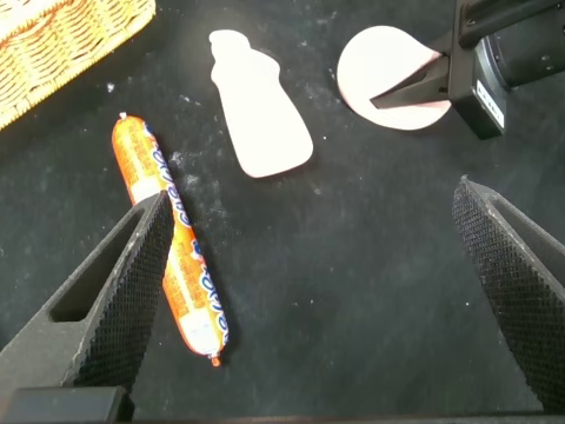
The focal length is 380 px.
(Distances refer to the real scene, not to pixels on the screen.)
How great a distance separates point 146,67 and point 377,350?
0.270m

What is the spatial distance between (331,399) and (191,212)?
0.156 metres

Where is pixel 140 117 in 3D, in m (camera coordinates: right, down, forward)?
(-0.105, -0.070, 0.281)

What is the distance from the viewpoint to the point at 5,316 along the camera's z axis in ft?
0.751

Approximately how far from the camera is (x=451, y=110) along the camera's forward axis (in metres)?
0.333

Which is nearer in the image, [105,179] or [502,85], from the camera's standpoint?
[502,85]

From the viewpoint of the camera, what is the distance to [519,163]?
1.081 ft

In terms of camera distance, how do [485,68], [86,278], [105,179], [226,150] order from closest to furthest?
[86,278] < [485,68] < [105,179] < [226,150]

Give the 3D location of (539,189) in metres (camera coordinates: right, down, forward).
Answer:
(0.222, -0.020, 0.325)

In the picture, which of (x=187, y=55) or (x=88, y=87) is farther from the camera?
(x=187, y=55)

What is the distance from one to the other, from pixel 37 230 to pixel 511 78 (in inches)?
12.63

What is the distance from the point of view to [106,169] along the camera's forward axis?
26.5 centimetres

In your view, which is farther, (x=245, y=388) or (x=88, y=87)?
(x=88, y=87)

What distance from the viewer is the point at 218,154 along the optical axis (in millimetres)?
283

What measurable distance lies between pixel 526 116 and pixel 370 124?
15.6 cm

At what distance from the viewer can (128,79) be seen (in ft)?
0.944

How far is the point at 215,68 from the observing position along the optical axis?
28.0 cm

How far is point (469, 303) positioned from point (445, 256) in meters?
0.038

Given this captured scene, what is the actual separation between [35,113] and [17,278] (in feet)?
0.382

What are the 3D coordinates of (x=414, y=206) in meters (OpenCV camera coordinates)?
(0.104, -0.004, 0.299)

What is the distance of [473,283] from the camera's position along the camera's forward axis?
11.37 inches

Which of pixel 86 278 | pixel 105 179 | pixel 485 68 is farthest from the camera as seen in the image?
pixel 105 179

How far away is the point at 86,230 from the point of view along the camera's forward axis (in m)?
0.251
